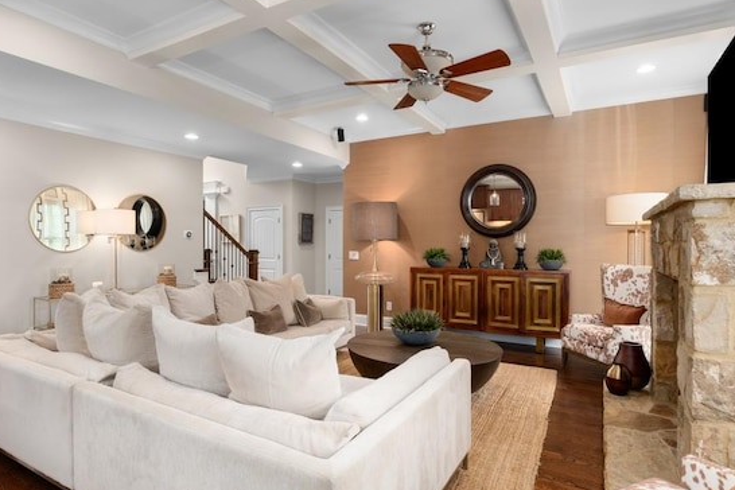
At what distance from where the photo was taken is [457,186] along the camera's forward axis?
5.73 metres

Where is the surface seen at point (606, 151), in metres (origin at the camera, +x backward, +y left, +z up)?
(-4.94, -2.61, 1.02)

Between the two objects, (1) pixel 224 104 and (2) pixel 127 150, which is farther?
(2) pixel 127 150

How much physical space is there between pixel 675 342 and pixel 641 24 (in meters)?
2.31

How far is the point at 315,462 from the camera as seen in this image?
4.03 ft

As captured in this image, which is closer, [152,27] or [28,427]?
[28,427]

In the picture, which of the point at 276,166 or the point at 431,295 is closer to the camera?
the point at 431,295

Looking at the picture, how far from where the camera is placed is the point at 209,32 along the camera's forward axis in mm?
2998

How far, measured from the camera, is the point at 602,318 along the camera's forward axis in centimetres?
426

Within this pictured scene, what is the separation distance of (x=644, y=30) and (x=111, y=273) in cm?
565

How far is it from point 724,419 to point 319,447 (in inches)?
64.1

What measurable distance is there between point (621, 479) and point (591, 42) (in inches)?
122

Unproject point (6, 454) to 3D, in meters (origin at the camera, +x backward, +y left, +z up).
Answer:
(-2.20, 1.89, -1.09)

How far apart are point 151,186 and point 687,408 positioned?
5.58 metres

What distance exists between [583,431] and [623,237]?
2755 millimetres

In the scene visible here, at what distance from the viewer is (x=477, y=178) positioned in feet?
18.2

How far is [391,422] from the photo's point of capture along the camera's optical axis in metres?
1.50

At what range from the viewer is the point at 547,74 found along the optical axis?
3908 mm

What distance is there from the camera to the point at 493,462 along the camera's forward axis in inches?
96.6

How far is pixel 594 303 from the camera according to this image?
5018 mm

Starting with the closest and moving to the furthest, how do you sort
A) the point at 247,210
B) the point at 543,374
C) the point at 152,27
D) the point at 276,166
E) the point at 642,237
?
the point at 152,27 → the point at 543,374 → the point at 642,237 → the point at 276,166 → the point at 247,210

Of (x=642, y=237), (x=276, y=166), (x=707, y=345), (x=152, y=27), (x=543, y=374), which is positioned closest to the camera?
(x=707, y=345)

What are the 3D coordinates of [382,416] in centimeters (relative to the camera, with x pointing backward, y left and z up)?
(-154, -5, -60)
